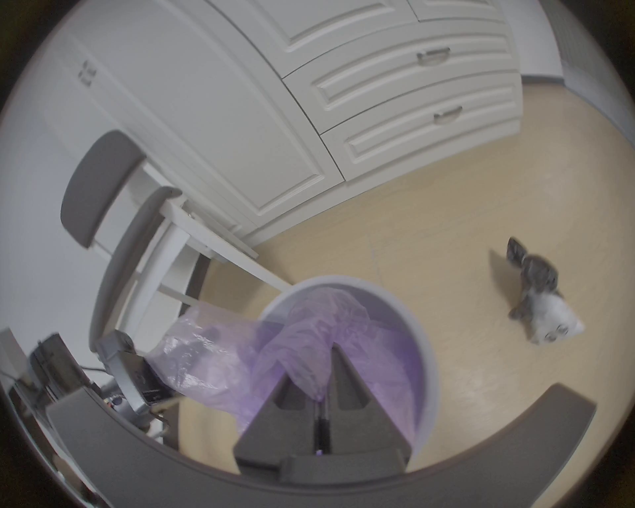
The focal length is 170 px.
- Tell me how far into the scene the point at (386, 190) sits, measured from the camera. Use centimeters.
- Depth: 55.8 cm.
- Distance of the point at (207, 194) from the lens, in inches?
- 21.5 in from the camera.
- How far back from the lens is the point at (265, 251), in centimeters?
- Around 75.1 cm.
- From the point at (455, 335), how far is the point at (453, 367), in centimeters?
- 6.2 cm or so.
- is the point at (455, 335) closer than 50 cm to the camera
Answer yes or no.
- Yes.
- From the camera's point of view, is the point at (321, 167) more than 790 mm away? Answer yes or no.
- No.
